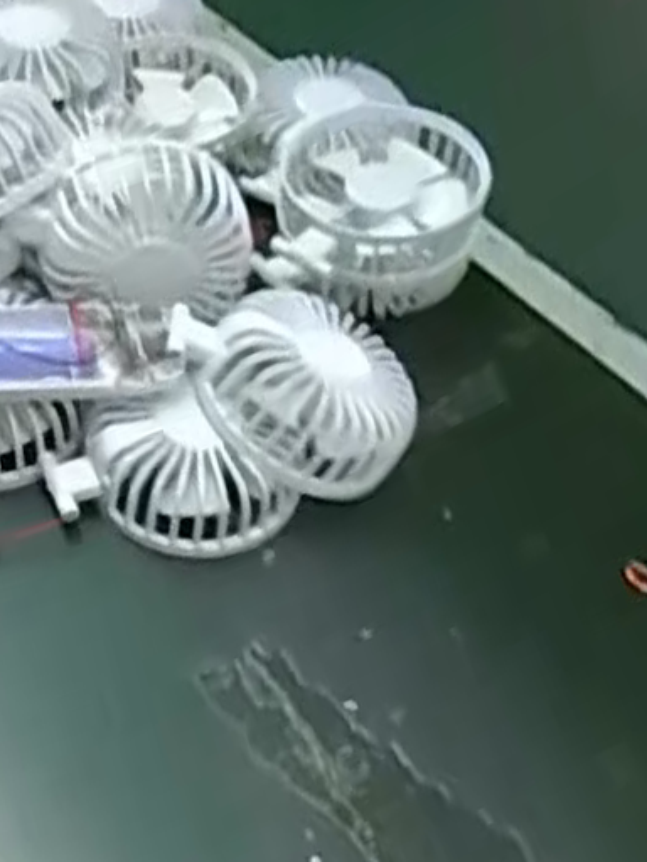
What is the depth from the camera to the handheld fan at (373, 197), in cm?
55.4
